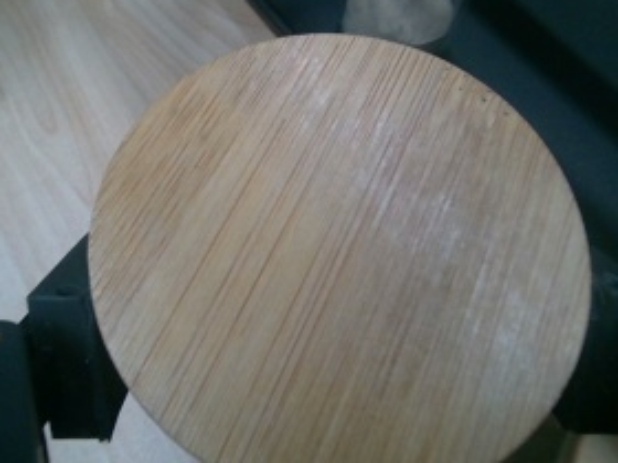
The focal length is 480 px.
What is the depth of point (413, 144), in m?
0.067
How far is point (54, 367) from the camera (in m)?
0.072
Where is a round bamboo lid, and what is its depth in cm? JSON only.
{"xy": [336, 254], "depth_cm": 6.1}
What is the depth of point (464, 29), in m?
0.263
